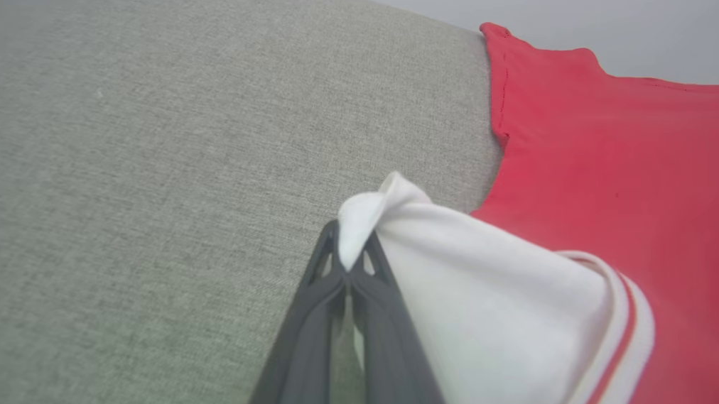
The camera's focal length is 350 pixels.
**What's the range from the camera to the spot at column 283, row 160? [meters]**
0.167 meters.

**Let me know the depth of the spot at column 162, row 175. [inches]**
About 5.9 inches from the camera.

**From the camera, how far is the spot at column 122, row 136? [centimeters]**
Close to 15.8 centimeters.

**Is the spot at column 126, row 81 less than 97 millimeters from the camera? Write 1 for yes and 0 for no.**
0

